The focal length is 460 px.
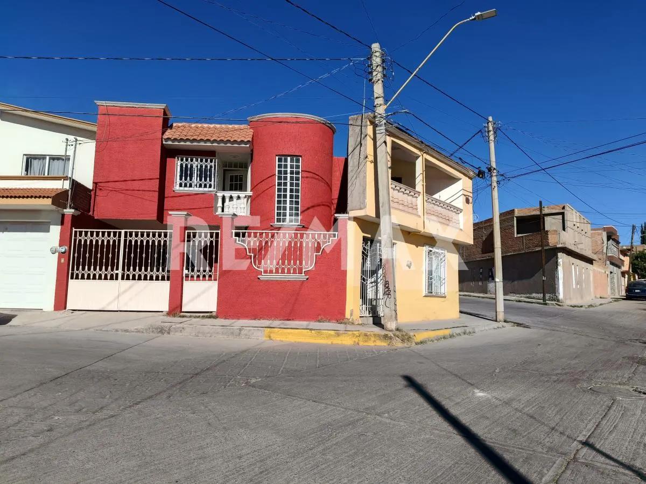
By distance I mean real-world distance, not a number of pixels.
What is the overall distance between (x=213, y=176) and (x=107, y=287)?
5.14 metres

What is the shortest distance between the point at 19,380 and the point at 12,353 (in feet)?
6.25

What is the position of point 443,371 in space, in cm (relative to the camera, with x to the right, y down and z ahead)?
(187, 201, 716)

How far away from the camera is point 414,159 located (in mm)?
15164

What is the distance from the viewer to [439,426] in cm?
452

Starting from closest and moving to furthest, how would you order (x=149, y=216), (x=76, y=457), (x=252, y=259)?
(x=76, y=457) → (x=252, y=259) → (x=149, y=216)

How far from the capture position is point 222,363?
726 cm

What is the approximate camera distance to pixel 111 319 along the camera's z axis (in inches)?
440

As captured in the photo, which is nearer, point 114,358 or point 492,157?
point 114,358

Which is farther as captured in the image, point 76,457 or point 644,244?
point 644,244

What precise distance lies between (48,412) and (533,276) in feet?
98.3

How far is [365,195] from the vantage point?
477 inches

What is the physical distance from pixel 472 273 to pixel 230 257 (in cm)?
2754

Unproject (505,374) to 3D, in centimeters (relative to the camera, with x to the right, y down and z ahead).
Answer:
(279, 202, 706)

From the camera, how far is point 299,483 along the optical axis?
3.23 metres

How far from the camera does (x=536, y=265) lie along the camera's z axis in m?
29.5

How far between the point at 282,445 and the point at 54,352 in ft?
17.2

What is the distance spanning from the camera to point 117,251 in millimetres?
12133

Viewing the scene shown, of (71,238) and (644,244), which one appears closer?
(71,238)

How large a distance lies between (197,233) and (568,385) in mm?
8963

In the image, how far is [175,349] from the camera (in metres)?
8.31

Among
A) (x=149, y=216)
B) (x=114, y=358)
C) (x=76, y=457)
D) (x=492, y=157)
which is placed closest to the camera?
(x=76, y=457)

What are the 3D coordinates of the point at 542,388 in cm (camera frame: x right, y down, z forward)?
(293, 195, 617)
